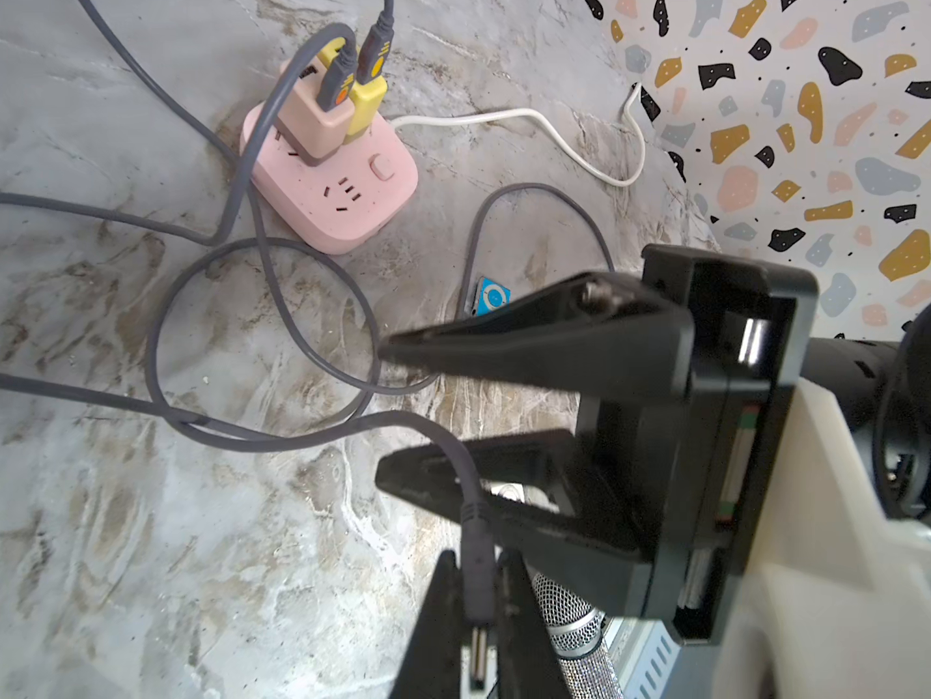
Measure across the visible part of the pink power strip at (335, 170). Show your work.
Physical span ≈ 10.1 cm
Edges: (281, 216), (389, 126)
Span in pixels = √((389 - 281)² + (216 - 126)²) = 141 px
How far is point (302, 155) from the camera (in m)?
0.275
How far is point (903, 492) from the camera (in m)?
0.124
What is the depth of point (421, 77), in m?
0.389
